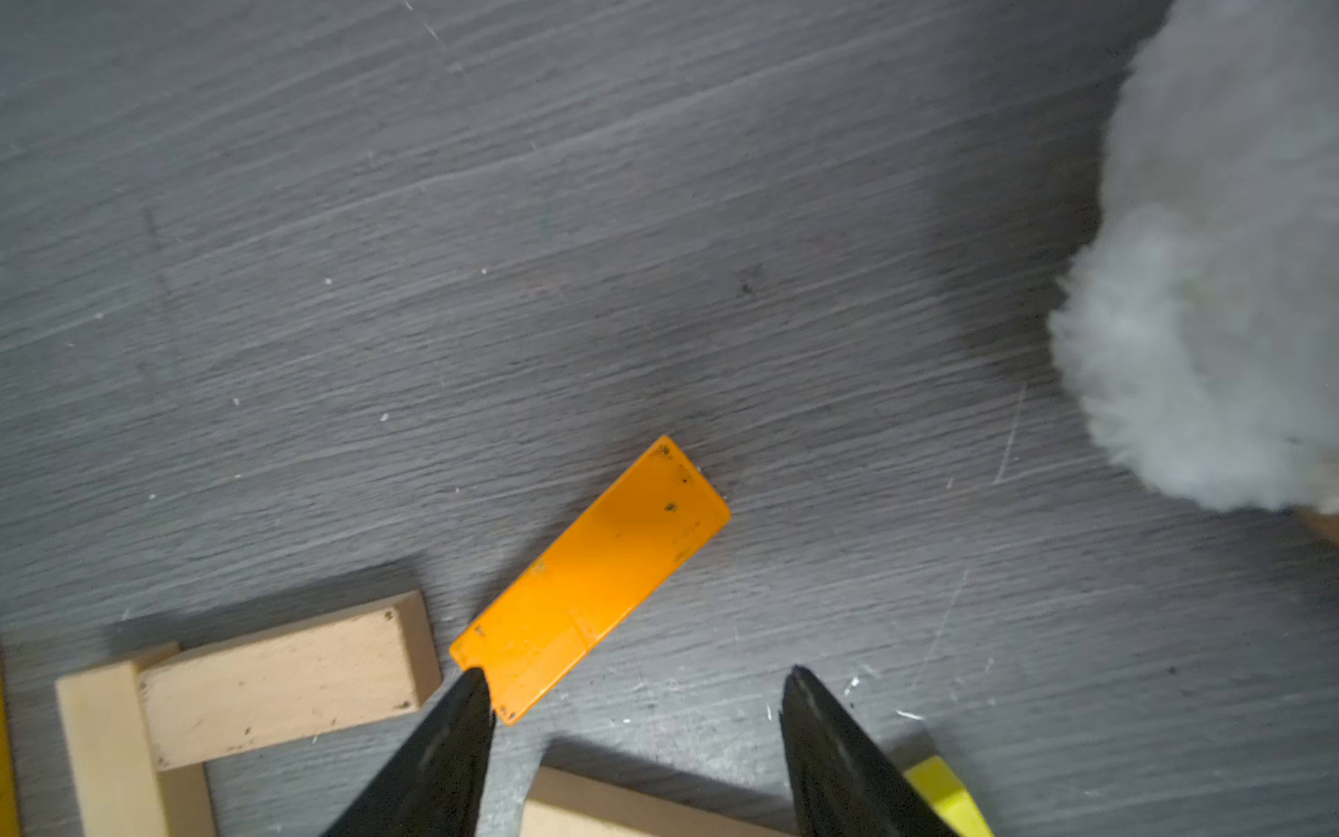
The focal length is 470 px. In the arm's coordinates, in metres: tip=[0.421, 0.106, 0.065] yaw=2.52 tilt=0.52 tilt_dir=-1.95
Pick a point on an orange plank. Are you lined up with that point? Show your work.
Orange plank: at (662, 510)
Spot straight below the gripper: (673, 604)
Offset right in the image ≈ -0.002 m
Offset up in the image ≈ 0.029 m
Image right, in the arm's axes = (cos(yaw), sin(yaw)) = (cos(2.52), sin(2.52)) = (-0.813, 0.582)
Image up, in the arm's axes = (-sin(yaw), cos(yaw)) = (-0.582, -0.813)
Move = offset right * image right + offset up * image up = -0.002 * (-0.813, 0.582) + 0.029 * (-0.582, -0.813) = (-0.015, -0.025) m
New position = tip + move = (0.421, 0.106) + (-0.015, -0.025) = (0.406, 0.081) m
Length of the move = sqrt((-0.015)^2 + (-0.025)^2) = 0.029 m
Lined up (within 0.02 m)? 0.029 >= 0.02, so no
